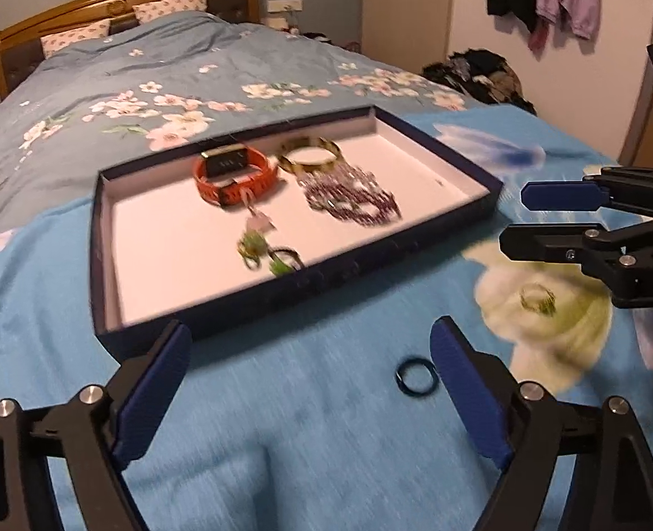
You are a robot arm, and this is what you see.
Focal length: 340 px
please estimate depth for pixel [269, 470]
A. 0.132m
B. 0.093m
A. 0.132m
Estimate depth: pixel [431, 222].
A. 0.137m
B. 0.216m
B. 0.216m
What distance separates pixel [301, 110] from the camera?
A. 1.041m
B. 0.607m
B. 0.607m
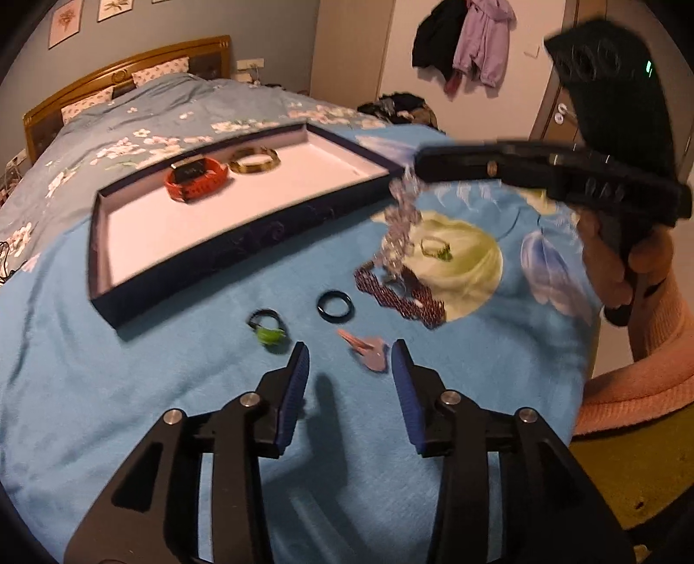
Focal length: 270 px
please estimate depth for pixel [406, 189]
A. 0.146m
B. 0.045m
C. 0.025m
D. 0.081m
A. 0.146m
Estimate depth: pixel [174, 171].
A. 0.135m
B. 0.231m
B. 0.231m
What distance separates pixel [527, 272] from the camera?
A. 0.325m
B. 0.219m
B. 0.219m
